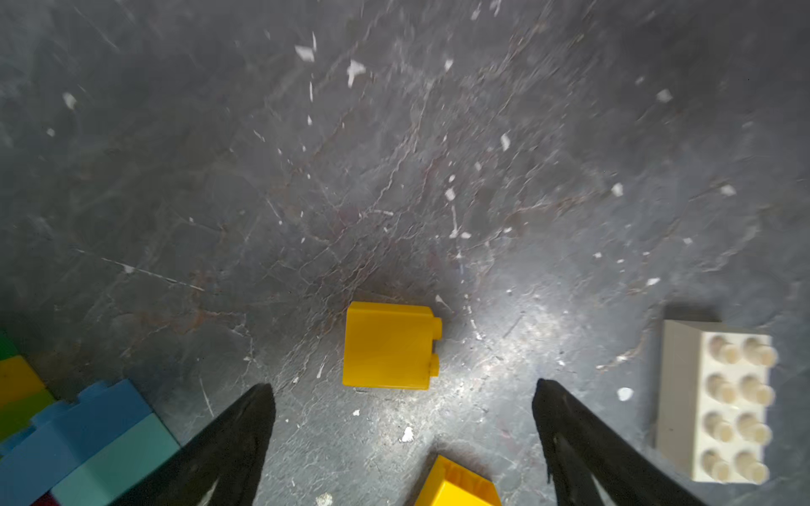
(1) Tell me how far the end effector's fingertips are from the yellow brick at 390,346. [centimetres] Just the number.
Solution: 2.7
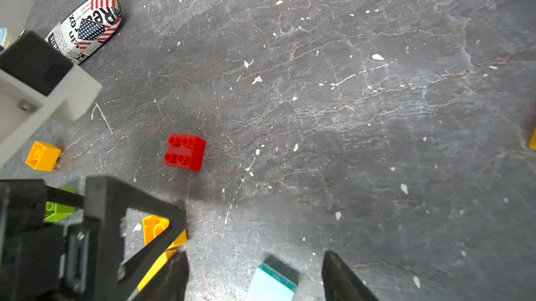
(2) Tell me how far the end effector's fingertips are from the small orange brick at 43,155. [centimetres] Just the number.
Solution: 35.3
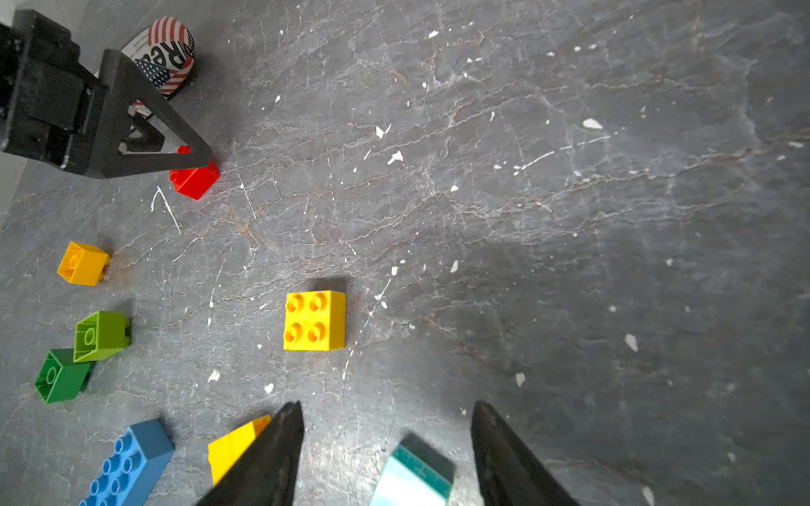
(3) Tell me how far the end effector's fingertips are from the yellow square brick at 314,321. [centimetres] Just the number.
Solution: 8.5
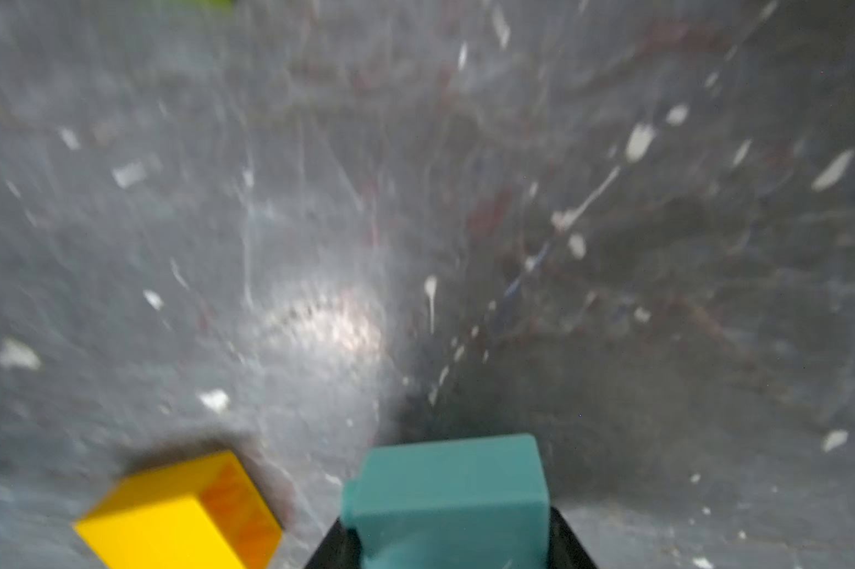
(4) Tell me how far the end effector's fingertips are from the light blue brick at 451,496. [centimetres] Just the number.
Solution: 2.4
